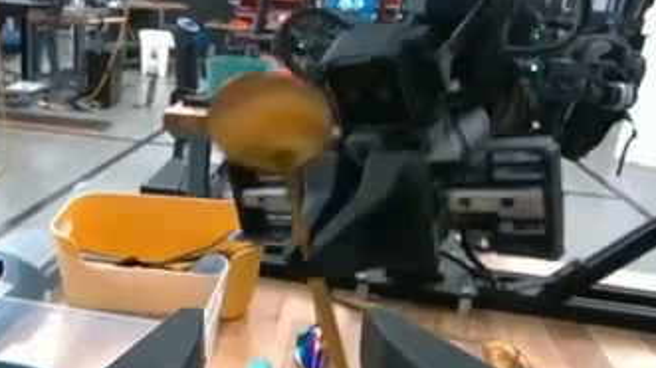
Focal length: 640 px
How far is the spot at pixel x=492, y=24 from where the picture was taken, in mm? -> It's about 388 millimeters away.
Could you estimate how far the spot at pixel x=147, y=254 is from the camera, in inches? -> Roughly 26.7 inches from the viewpoint.
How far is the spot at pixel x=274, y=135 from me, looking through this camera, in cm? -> 23.7 centimeters or so.
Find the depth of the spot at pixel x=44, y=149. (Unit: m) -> Close to 4.372 meters.
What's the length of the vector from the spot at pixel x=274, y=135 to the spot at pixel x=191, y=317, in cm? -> About 14.7 centimeters.
